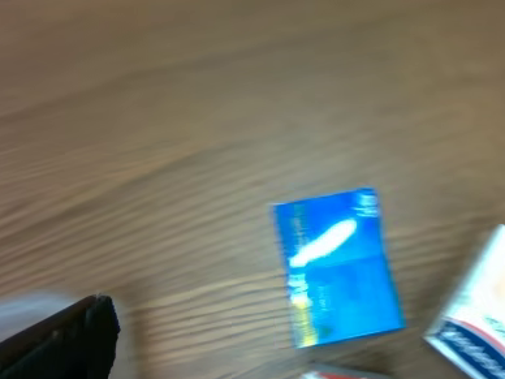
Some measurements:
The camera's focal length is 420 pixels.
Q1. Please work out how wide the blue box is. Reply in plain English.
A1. The physical width of the blue box comes out to 7.7 cm.

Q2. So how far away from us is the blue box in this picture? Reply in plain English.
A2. From the viewpoint of this photo, the blue box is 32.6 cm away.

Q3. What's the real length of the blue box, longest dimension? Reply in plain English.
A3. Along its longest axis, the blue box measures 10.9 cm.

